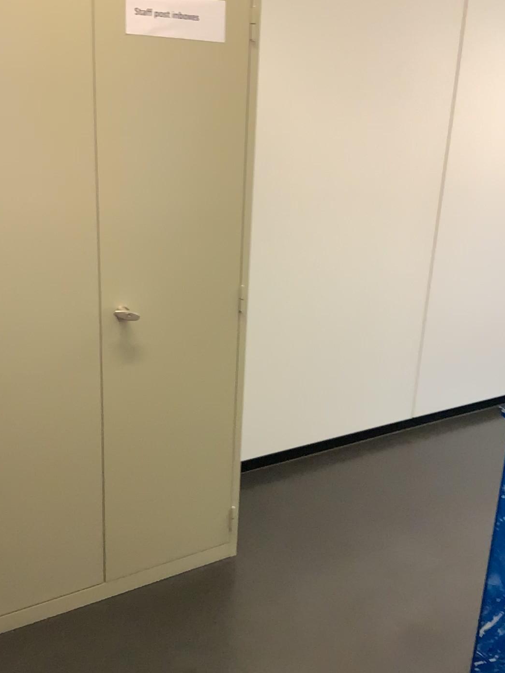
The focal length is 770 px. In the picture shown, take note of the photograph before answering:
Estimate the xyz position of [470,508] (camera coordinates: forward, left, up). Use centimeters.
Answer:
(316, -90, -71)

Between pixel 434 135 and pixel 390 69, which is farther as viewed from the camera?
pixel 434 135

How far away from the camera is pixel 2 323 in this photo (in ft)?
6.73

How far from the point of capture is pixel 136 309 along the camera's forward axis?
2.25 meters

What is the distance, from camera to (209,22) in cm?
212

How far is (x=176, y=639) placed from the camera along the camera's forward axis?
2310 millimetres

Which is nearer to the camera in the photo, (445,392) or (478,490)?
(478,490)

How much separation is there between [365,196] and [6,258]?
1723 millimetres

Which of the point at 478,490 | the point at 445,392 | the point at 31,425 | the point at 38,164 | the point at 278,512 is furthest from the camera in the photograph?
the point at 445,392

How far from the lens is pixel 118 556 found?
2475mm

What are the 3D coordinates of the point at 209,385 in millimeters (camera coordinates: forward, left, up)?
(2475, 137, -157)

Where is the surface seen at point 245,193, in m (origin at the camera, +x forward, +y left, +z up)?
(2.34, 0.02, 0.43)

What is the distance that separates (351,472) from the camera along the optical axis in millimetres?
3399

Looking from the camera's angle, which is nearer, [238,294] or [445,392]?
[238,294]

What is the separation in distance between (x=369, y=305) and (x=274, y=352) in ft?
1.74

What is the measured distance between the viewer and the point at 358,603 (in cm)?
251

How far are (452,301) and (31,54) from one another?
2442 millimetres

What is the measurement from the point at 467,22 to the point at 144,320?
2035 mm

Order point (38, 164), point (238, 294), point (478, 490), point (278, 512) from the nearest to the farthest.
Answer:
point (38, 164), point (238, 294), point (278, 512), point (478, 490)

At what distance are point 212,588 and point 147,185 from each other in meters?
1.32

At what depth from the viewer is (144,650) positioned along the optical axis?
2.26 meters

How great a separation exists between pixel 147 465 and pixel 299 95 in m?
1.51

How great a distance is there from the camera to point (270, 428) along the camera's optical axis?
332cm
